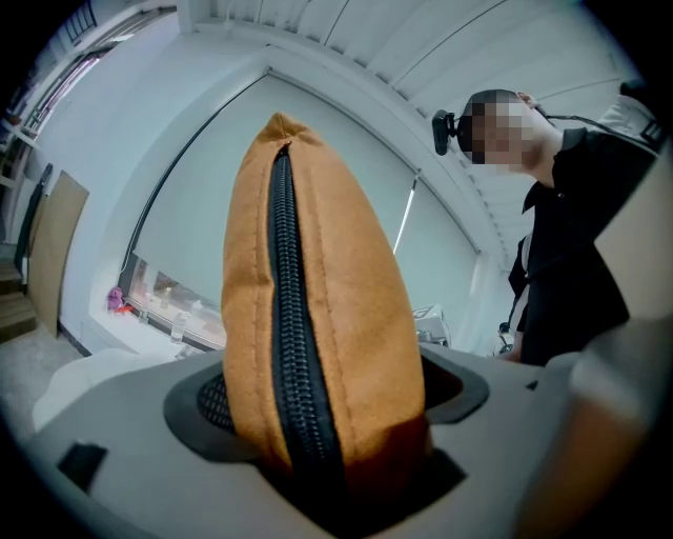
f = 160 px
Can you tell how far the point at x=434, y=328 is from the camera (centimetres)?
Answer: ~19.9 centimetres.
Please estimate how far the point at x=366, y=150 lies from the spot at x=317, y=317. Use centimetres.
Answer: ~157.8 centimetres.
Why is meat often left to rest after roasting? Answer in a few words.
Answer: To help it keep its juices
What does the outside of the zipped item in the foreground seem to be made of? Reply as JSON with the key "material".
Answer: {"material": "leather or a leather-like fabric"}
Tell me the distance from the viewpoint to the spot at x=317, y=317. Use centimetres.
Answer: ~6.9 centimetres.
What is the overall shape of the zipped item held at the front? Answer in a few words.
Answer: Tall, tapering to a point
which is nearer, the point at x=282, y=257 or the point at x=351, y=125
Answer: The point at x=282, y=257.
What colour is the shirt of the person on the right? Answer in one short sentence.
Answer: The person's shirt is black.
